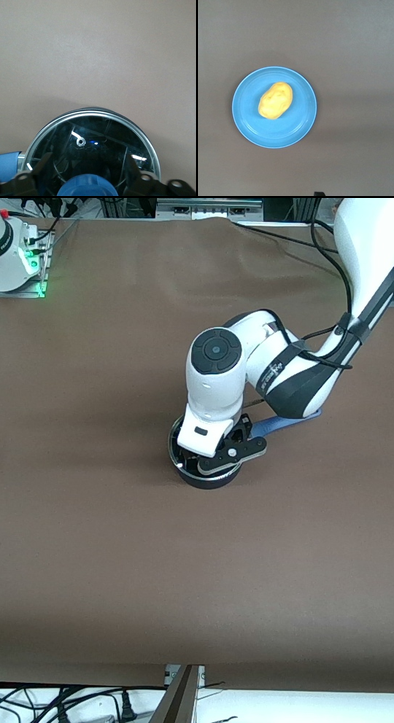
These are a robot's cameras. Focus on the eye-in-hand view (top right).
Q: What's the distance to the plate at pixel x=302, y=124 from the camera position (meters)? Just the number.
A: 0.501
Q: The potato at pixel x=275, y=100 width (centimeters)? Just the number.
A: 5.9
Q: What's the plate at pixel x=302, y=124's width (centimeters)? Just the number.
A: 20.4
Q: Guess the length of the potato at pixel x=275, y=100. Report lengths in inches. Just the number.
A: 3.6
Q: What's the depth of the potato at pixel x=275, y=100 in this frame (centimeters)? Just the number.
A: 44.1
